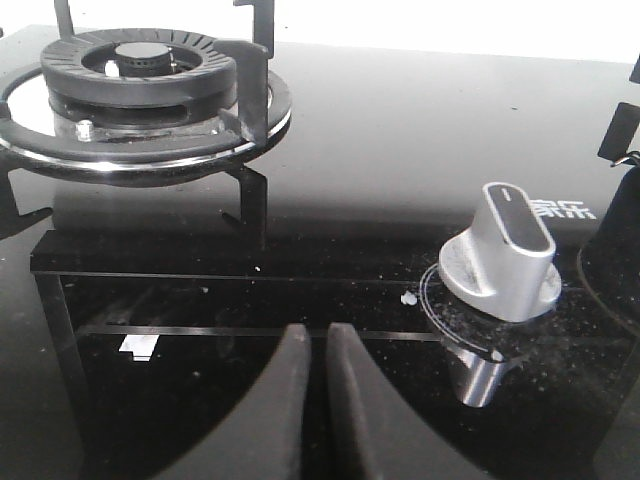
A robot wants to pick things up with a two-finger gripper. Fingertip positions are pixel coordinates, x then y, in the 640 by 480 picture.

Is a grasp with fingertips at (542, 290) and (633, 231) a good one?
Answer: No

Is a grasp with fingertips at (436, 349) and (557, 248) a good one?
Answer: Yes

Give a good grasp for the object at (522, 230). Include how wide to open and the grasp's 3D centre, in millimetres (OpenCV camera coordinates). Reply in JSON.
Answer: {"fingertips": [[408, 257], [589, 315]], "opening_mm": 65, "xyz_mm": [64, 24, 183]}

